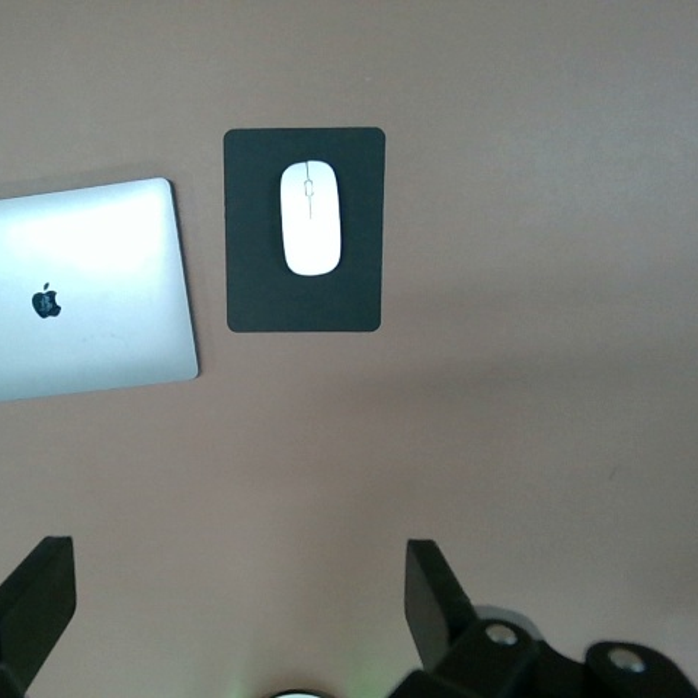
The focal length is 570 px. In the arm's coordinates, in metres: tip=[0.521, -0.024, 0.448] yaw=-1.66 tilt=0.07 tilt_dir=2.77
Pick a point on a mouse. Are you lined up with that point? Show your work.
Mouse: at (310, 221)
Spot straight below the gripper: (274, 346)
Error right in the picture ≈ 0.039 m
Error up in the picture ≈ 0.129 m
Picture right, in the arm's axes = (cos(yaw), sin(yaw)) = (cos(-1.66), sin(-1.66)) = (-0.089, -0.996)
Picture up, in the arm's axes = (-sin(yaw), cos(yaw)) = (0.996, -0.089)
Move = error right * picture right + error up * picture up = 0.039 * (-0.089, -0.996) + 0.129 * (0.996, -0.089) = (0.125, -0.050) m
New position = tip + move = (0.521, -0.024) + (0.125, -0.050) = (0.646, -0.074) m
Length of the move = sqrt(0.125^2 + (-0.050)^2) = 0.135 m
Lined up (within 0.02 m)? 0.135 >= 0.02, so no
